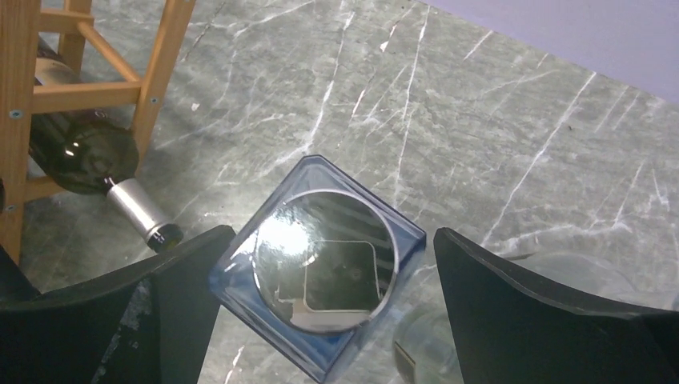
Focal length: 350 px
Would 270 mm of travel straight ahead put the fingertips further forward than the bottle at pixel x=83, y=151?
Options: No | Yes
Yes
which way from the bottle at pixel x=83, y=151 is the gripper in the image, left or right?
Options: left | right
right
What's the sideways direction that gets the gripper in line with the light wooden wine rack at pixel x=26, y=19?
Options: left | right
left
To get to the light wooden wine rack at pixel x=26, y=19, what vertical direction in the photo does the bottle at pixel x=83, y=151 need to move in?
Options: up | down
up
With a forward move of 80 mm, do the fingertips end up short of where they'd be level with the light wooden wine rack at pixel x=26, y=19?
Options: No | Yes
Yes
